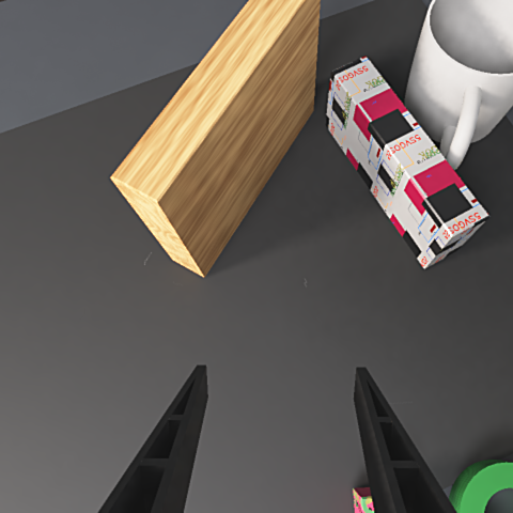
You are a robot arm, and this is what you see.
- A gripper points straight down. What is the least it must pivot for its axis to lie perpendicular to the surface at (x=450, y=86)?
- 89°.
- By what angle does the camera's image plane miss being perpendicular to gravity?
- 20°.
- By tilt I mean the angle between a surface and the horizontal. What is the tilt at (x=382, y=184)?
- 90°.
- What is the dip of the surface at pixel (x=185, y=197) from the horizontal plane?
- 90°.
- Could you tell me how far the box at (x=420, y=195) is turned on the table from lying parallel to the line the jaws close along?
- 61°.
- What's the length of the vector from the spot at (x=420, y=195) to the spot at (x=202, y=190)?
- 0.118 m.
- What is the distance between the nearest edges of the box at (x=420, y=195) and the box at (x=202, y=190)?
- 0.014 m.
